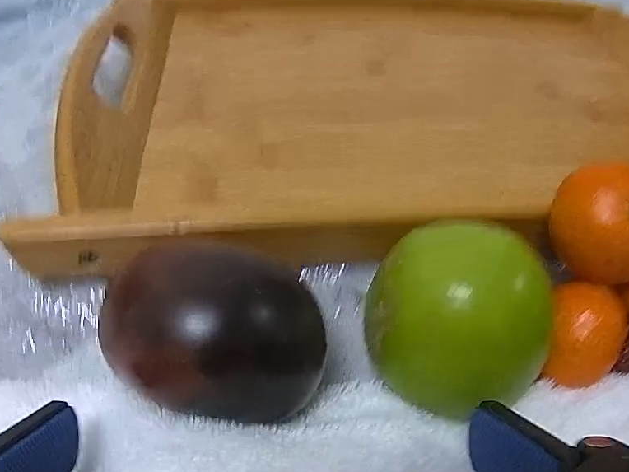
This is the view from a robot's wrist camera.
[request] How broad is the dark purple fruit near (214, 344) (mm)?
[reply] Roughly 61 millimetres.
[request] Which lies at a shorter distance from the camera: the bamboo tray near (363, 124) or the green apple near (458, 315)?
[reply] The green apple, by the look of it.
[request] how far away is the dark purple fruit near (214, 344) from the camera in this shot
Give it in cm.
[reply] The dark purple fruit near (214, 344) sits about 14.4 centimetres away.
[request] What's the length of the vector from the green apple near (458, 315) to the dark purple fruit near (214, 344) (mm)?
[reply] Estimated: 66 millimetres.
